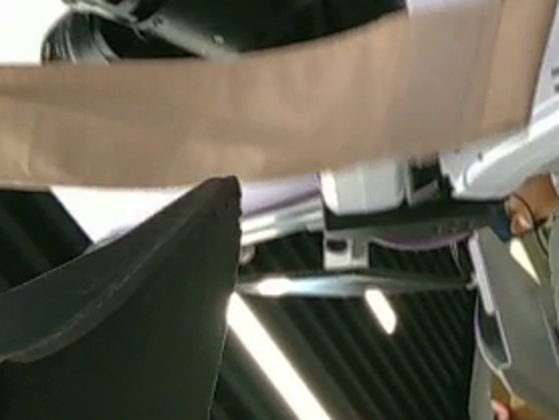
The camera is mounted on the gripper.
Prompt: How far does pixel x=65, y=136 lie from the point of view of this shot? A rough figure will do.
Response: about 0.21 meters

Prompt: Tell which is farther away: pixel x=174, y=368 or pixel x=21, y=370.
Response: pixel x=174, y=368

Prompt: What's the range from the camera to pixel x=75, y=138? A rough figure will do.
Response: about 0.21 meters

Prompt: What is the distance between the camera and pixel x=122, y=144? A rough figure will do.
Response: about 0.21 meters

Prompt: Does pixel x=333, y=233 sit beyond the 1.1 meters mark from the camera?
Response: nope

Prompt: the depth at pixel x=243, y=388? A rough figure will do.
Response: about 4.10 meters

